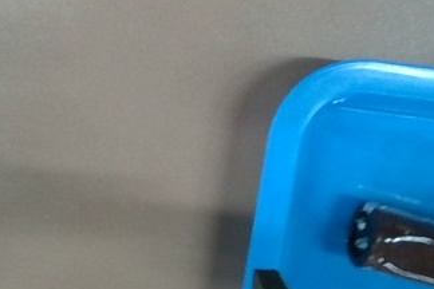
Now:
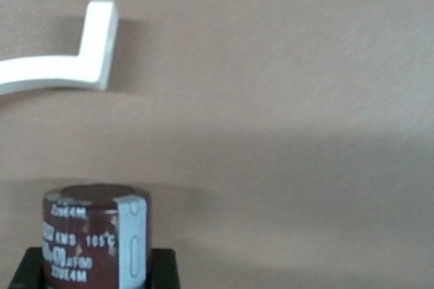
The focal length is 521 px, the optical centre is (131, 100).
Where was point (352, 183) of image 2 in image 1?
[64, 181]
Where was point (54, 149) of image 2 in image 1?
out of view
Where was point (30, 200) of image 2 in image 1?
out of view
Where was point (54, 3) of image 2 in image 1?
out of view
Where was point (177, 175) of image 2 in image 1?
out of view
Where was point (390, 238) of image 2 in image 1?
[89, 219]
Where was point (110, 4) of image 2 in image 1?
out of view
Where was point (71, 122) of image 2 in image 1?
out of view
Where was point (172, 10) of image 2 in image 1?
out of view
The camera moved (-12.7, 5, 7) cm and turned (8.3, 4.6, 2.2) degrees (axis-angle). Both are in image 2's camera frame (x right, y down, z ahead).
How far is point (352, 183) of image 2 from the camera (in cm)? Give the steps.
Match in image 1: (64, 181)
Lens distortion: small
With the camera's turn undone = (64, 181) rotated by (-8.3, -4.6, -2.2) degrees = (23, 266)
Shift in x = 23 − 352 = -329 px
Pixels from centre = 23 − 131 = -108 px
Depth = (focal length × move right − pixels from centre × move ahead) ÷ shift = (521 × (-12.7) − (-108) × 7) ÷ (-329) = (-6616.7 − (-756)) ÷ (-329) = -5860.7 ÷ (-329) = 17.8 cm
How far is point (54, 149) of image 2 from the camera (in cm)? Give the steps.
Match in image 1: out of view, so can't triangulate
Estimated depth ≈ 17.9 cm
